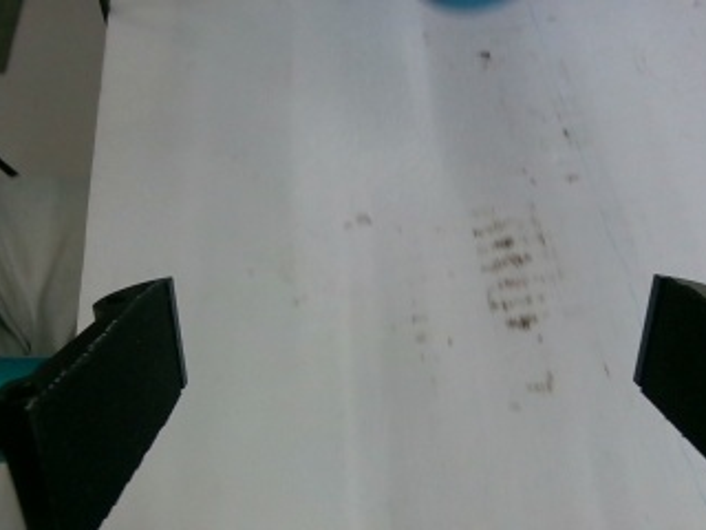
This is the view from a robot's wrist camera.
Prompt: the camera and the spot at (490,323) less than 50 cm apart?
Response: Yes

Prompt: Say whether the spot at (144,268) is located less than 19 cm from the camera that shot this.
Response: No

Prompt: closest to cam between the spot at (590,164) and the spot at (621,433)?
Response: The spot at (621,433)

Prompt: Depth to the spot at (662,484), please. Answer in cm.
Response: 21.9 cm

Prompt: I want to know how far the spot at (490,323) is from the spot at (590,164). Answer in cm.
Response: 11.7 cm

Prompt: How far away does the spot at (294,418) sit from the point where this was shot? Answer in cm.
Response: 23.7 cm

